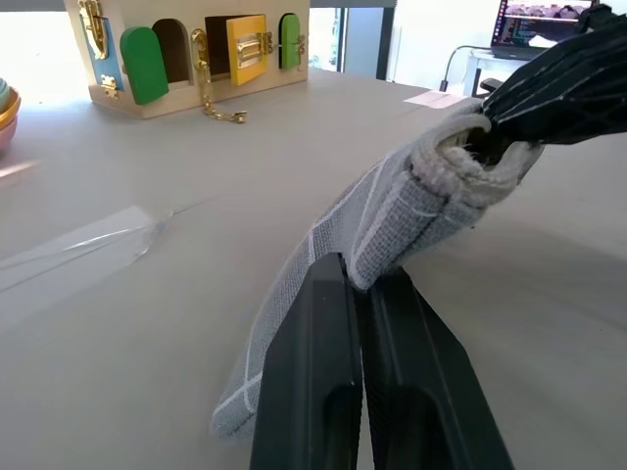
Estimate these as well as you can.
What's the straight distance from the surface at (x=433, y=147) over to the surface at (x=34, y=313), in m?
0.185
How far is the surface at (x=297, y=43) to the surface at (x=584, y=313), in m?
0.512
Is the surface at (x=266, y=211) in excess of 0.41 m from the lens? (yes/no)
No.
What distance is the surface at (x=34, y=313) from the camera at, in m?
0.171
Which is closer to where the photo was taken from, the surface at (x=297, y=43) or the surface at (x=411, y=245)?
surface at (x=411, y=245)
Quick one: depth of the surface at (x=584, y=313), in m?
0.178
